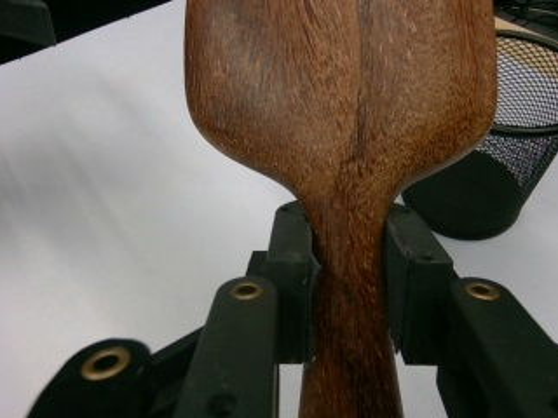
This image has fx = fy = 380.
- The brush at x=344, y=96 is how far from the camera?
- 80 millimeters.
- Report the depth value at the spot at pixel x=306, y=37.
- 78 millimeters.
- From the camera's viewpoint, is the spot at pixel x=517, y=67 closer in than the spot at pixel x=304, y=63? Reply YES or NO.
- NO.
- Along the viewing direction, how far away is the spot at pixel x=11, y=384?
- 224 millimeters.
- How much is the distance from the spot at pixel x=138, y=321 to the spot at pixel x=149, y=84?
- 245 millimeters.
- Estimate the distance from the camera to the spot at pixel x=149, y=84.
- 385 millimeters.
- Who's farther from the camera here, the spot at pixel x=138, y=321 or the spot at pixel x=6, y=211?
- The spot at pixel x=6, y=211.
